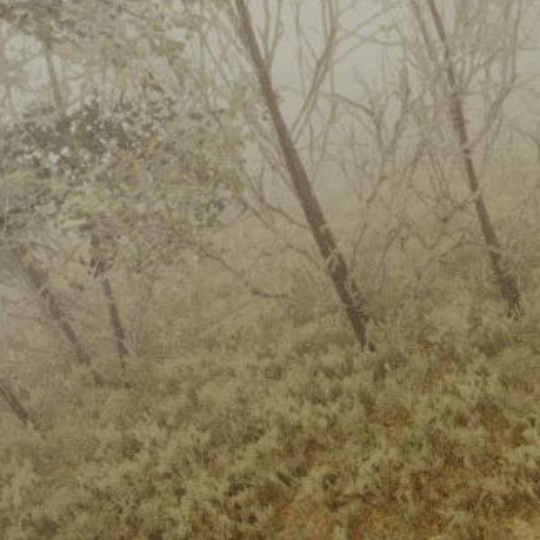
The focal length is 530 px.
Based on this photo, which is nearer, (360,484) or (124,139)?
(360,484)

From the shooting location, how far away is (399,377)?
5748 millimetres

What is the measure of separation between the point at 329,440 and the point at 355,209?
637 cm

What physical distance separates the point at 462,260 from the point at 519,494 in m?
4.27

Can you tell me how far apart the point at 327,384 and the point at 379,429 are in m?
0.94

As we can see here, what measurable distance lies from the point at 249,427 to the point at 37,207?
400cm

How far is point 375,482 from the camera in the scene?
188 inches

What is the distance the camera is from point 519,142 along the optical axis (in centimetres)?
1162

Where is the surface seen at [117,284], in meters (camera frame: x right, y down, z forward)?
(-3.20, 0.26, 12.29)

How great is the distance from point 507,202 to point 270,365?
4910mm

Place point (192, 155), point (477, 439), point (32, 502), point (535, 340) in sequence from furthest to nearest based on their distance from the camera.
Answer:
1. point (192, 155)
2. point (32, 502)
3. point (535, 340)
4. point (477, 439)

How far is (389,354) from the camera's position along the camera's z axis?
6529 millimetres

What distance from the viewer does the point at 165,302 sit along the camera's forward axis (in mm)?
9848

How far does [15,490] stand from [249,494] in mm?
2798

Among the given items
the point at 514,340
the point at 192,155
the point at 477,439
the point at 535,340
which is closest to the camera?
the point at 477,439

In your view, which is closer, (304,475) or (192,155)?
(304,475)

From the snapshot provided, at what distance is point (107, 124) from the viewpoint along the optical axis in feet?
22.9

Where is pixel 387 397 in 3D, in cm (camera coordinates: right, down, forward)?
(131, 138, 578)

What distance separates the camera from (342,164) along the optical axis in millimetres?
7539

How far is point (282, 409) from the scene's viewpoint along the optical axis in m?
5.95

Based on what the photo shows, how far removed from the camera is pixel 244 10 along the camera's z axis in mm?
5427

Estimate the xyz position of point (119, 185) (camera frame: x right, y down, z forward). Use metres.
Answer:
(-1.93, -1.13, 7.39)

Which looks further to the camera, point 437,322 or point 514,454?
point 437,322
